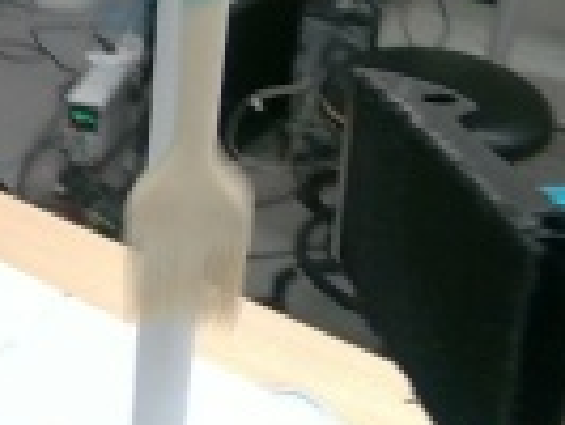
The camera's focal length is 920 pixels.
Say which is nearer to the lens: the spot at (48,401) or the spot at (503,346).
spot at (503,346)
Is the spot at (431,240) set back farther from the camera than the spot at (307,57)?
No
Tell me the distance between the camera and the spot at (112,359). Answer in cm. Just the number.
53.8
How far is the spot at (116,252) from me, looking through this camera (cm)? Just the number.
62.4
